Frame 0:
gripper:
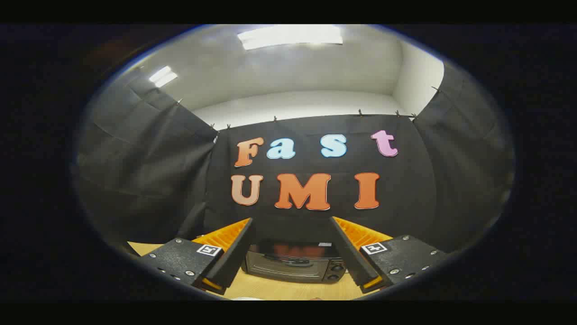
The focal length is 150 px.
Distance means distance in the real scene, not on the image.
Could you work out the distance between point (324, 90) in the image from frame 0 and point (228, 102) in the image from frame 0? 1.91 m
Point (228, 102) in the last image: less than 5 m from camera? yep
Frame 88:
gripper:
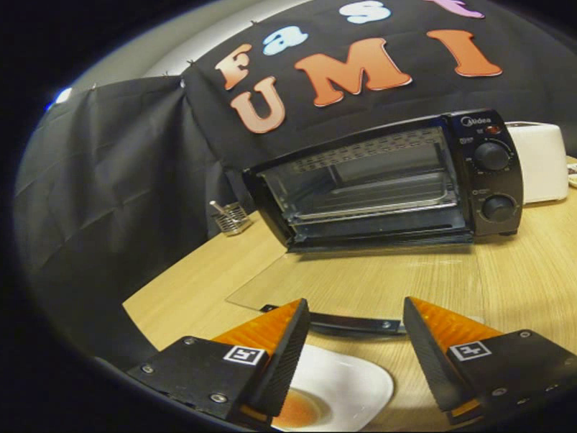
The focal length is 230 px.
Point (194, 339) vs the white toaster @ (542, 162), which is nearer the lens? point (194, 339)
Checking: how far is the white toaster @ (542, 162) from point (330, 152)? 0.31 m
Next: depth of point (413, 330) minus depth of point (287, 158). -0.22 m
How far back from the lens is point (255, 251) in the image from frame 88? 0.56 m
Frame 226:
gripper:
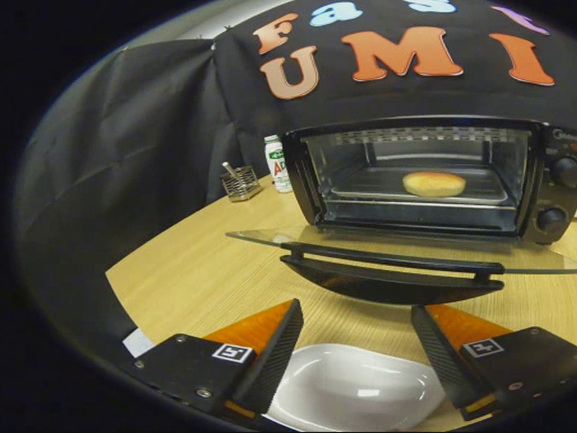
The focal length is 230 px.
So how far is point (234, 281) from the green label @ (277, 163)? 0.43 m
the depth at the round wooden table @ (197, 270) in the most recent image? 0.40 m
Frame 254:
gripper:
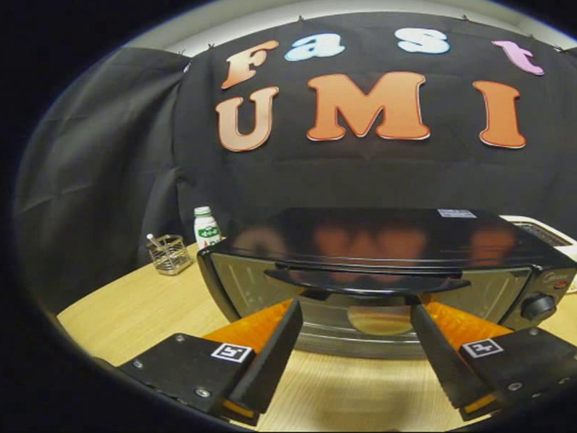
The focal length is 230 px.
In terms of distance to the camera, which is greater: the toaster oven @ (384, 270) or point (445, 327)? the toaster oven @ (384, 270)
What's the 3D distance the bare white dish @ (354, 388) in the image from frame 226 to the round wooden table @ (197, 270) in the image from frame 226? 0.34 m
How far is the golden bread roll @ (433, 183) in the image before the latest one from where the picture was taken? 0.23 m
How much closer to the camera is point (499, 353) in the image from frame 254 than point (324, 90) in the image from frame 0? 2.30 m
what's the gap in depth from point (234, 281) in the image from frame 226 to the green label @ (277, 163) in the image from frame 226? 0.32 m
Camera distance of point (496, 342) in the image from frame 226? 0.05 m
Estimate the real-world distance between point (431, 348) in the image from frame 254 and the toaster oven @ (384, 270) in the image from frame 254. 0.08 m
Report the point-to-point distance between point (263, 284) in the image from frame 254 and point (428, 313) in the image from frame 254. 0.14 m
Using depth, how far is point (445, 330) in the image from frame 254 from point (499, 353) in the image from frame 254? 0.04 m
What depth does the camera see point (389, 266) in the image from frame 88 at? 0.28 m
